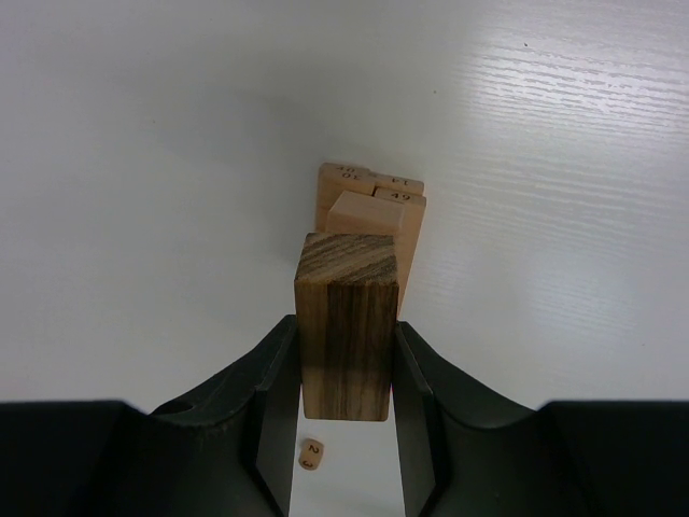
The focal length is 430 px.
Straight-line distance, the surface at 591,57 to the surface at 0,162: 33.1 cm.
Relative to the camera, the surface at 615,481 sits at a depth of 3.1 cm.
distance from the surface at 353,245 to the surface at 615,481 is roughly 10.9 cm
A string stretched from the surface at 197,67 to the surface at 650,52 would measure 20.6 cm.
